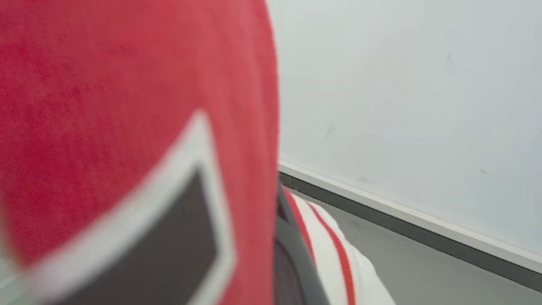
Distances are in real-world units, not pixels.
spatial distance the spot at (x=477, y=133) to the spot at (x=398, y=250): 264 mm.
distance between the spot at (x=422, y=12) and the spot at (x=302, y=51): 244 mm.
front-most of the spot at (x=422, y=12), the spot at (x=277, y=8): The spot at (x=422, y=12).
